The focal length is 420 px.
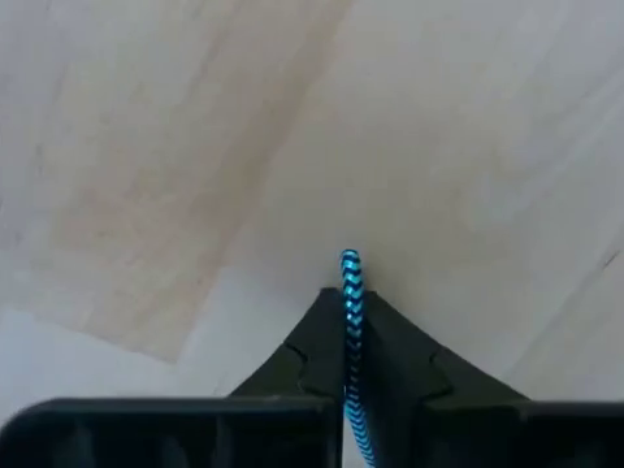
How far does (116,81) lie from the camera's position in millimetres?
82

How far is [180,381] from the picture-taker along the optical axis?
11.2 centimetres

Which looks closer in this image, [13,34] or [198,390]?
[13,34]

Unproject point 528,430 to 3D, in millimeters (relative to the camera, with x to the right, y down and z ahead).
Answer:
(18, 17, 35)

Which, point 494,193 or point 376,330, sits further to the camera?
point 494,193

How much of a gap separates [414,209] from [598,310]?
0.222ft

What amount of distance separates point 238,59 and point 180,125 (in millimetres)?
18

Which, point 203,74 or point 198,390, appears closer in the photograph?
point 203,74

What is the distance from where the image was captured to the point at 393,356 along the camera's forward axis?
6.8 cm

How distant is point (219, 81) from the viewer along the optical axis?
85mm

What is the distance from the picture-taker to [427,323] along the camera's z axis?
4.55 inches

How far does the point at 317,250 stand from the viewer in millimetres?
102

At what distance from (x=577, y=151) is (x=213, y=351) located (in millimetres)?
103

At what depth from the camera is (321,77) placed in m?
0.087

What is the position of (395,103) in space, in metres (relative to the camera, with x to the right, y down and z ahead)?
(0.018, -0.028, 0.091)

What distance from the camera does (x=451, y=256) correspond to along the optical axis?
0.355ft

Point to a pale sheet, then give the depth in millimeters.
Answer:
[57,377], 107 millimeters

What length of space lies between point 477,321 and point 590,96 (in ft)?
0.204

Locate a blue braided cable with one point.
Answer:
(351, 276)
